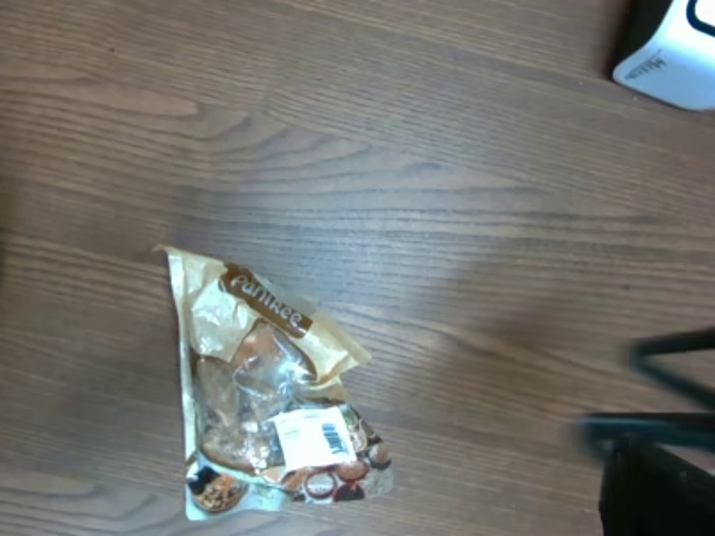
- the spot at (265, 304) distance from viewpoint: 42.3 centimeters.
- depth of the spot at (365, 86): 44.1 centimeters.
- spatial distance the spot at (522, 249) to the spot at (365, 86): 17.4 centimeters.
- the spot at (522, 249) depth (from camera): 46.6 centimeters.
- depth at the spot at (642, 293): 48.8 centimeters.
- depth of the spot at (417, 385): 44.7 centimeters.
